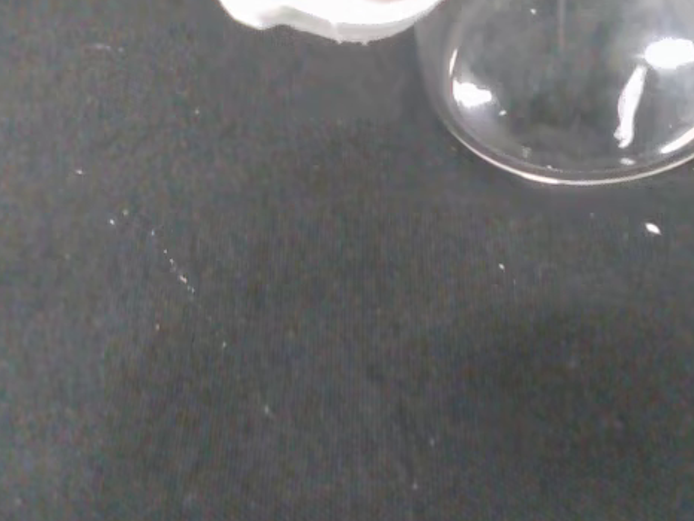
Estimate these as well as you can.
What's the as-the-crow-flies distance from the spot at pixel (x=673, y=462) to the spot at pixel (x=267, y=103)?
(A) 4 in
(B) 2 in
A
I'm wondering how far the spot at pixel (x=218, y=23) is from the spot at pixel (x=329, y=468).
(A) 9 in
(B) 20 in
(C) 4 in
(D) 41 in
C
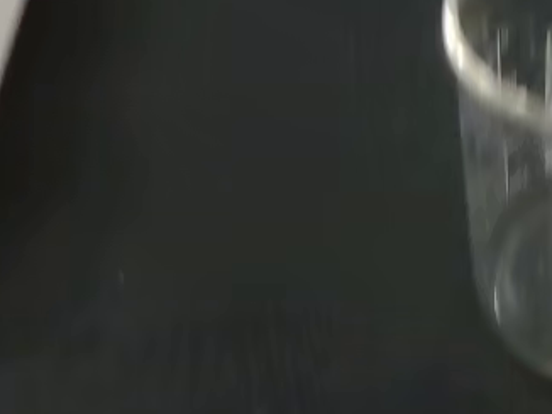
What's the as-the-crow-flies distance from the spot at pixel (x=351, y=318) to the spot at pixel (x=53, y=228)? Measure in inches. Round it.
4 in.
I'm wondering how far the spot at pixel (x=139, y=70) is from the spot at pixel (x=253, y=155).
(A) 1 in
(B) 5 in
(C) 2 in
C
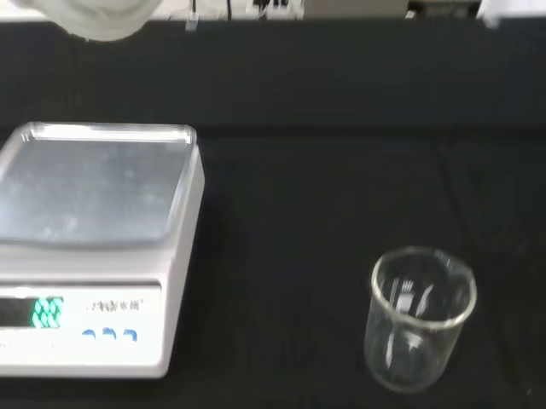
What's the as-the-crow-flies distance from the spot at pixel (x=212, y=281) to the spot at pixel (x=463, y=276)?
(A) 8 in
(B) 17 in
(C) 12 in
A
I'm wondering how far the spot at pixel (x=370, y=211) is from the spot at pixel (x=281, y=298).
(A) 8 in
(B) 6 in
B
